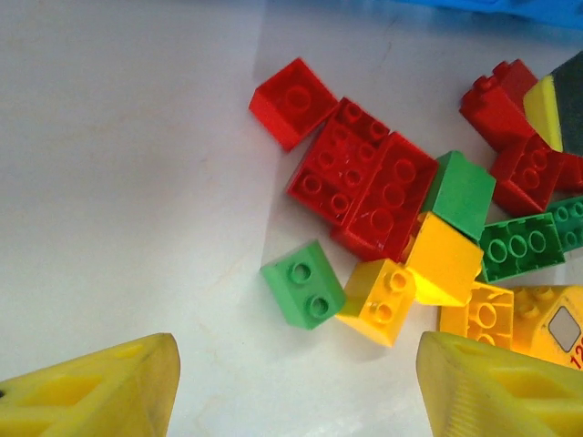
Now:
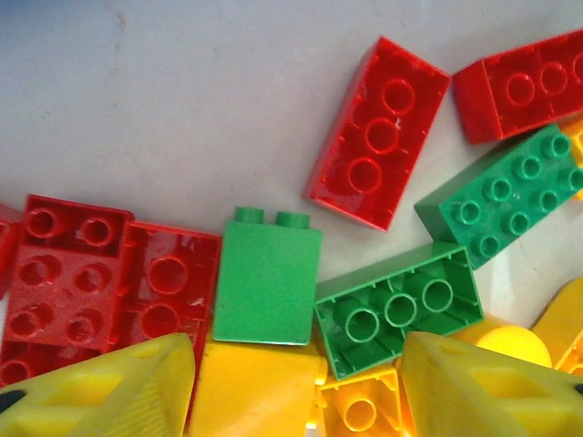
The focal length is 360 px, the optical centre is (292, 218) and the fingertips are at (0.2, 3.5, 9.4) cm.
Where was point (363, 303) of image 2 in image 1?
[497, 237]
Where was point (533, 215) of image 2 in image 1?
out of view
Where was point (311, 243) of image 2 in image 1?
[489, 184]
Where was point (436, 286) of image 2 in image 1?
[536, 235]
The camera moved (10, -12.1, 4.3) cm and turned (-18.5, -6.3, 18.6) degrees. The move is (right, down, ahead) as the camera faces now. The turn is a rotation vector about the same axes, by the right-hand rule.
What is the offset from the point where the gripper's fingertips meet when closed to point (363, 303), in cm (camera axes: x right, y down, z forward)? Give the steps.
Same point in image 1: (497, 237)
Lens distortion: small
Corrected for the turn = (497, 237) rotated by (18.5, 6.3, -18.6) degrees = (544, 32)
Parallax in y = 32 - 303 = -271 px
Pixels from centre = 32 - 218 = -186 px
Depth = (focal length · move down - pixels from centre · move ahead) / parallax = (360 · (-12.1) - (-186) · 4.3) / (-271) = (-4356 - (-799.8)) / (-271) = -3556.2 / (-271) = 13.1 cm
Right of the camera = (x - centre x) · depth / focal length = (363 - 292) · 13.1 / 360 = 2.6 cm
Down from the camera = (y - centre y) · depth / focal length = (303 - 218) · 13.1 / 360 = 3.1 cm
From the fingertips = (right, down, depth) - fingertips = (2.6, 3.1, 13.1) - (0.2, 3.5, 9.4) = (2.4, -0.4, 3.7) cm
Between the fingers? no
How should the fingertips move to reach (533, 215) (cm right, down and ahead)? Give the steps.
Same point in image 1: out of view, so can't triangulate
Depth ≈ 14.6 cm
Right of the camera = (x - centre x) · depth / focal length = (533 - 292) · 14.6 / 360 = 9.8 cm
Down from the camera = (y - centre y) · depth / focal length = (215 - 218) · 14.6 / 360 = -0.1 cm
From the fingertips = (right, down, depth) - fingertips = (9.8, -0.1, 14.6) - (0.2, 3.5, 9.4) = (9.6, -3.6, 5.2) cm
Between the fingers? no
